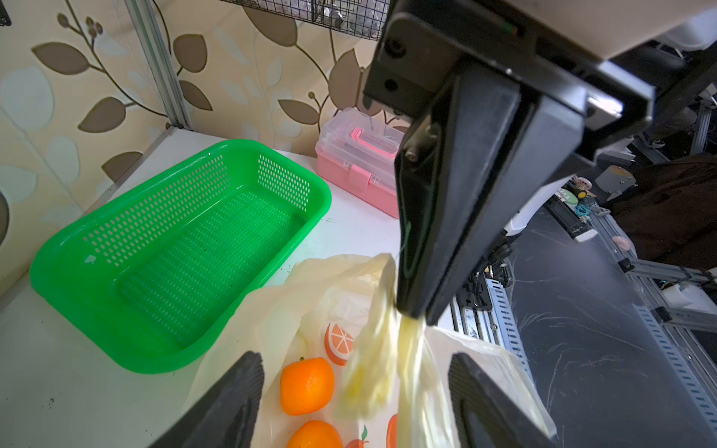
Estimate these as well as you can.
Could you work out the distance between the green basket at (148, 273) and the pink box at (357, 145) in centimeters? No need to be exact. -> Roughly 45 centimetres in a straight line.
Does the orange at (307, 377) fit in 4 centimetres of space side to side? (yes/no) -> no
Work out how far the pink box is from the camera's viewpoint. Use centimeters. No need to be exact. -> It's roughly 56 centimetres from the lens.
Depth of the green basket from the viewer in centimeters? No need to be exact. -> About 42 centimetres.
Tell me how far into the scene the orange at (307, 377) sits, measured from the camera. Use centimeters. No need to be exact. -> Roughly 33 centimetres.
